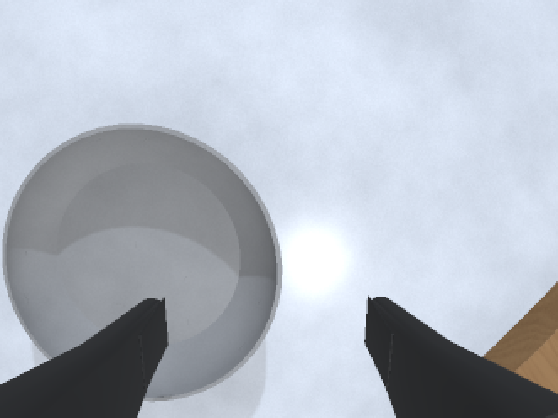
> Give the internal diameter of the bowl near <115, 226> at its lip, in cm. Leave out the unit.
10.6
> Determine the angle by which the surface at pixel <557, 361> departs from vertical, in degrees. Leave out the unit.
90
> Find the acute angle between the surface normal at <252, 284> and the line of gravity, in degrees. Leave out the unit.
48
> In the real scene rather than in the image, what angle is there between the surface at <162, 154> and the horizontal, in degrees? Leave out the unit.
47
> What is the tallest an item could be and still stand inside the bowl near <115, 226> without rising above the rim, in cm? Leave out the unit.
2.2
